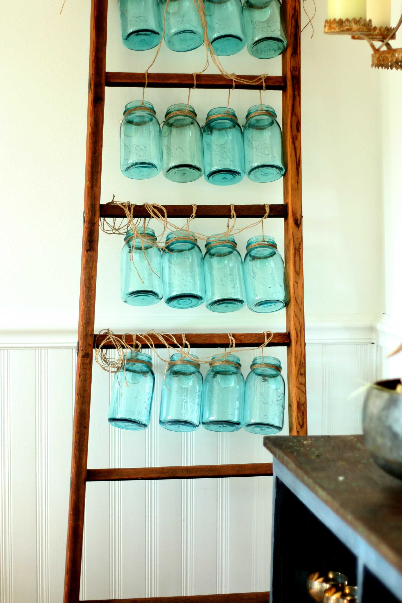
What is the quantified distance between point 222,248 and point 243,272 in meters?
0.08

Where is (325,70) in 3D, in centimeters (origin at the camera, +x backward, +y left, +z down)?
(-207, -37, -68)

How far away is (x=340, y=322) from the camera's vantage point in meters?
2.11

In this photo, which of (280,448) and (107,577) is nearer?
(280,448)

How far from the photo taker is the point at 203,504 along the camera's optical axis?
2.14 meters

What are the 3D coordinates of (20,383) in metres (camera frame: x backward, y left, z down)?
(-2.07, 0.51, 0.23)

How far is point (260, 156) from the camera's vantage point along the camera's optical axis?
1.84 m

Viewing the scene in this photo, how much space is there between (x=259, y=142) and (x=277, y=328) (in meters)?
0.56

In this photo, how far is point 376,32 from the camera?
1626mm

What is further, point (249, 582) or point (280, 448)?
point (249, 582)

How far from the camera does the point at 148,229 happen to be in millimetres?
1910

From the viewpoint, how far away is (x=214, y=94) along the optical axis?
2.05 m

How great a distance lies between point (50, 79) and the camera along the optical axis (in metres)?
2.01

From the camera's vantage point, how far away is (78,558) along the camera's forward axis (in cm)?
184

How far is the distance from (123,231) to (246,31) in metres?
0.64

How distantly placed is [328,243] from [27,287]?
0.88 m

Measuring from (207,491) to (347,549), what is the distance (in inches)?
30.9

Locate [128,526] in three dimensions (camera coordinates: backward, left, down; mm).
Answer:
(-2123, 211, 654)

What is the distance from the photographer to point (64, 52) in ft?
6.57

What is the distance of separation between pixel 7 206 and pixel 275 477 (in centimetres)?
116
